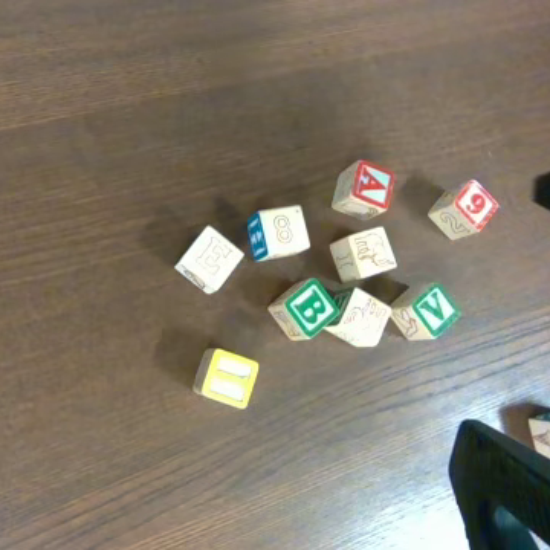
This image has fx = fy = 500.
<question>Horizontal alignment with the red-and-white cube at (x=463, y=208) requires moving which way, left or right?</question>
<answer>right</answer>
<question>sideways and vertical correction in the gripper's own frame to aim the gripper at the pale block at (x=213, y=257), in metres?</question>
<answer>right by 0.001 metres / down by 0.057 metres</answer>
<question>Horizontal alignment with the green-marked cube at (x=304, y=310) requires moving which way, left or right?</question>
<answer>right</answer>
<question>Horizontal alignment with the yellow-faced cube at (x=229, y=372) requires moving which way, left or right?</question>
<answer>right</answer>
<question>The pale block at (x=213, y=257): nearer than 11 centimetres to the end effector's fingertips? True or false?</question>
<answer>false</answer>
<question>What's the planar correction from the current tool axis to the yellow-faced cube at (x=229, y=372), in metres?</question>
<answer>right by 0.011 metres / down by 0.116 metres</answer>
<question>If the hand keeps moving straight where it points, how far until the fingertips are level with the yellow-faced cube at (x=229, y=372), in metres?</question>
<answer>0.179 metres</answer>
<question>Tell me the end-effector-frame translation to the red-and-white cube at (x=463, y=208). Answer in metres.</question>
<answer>right by 0.187 metres / down by 0.044 metres / forward by 0.282 metres</answer>
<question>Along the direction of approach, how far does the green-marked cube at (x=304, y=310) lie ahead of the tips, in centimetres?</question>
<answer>21.1 centimetres</answer>
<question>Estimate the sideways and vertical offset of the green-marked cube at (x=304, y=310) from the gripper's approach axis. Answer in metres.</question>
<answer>right by 0.061 metres / down by 0.091 metres</answer>
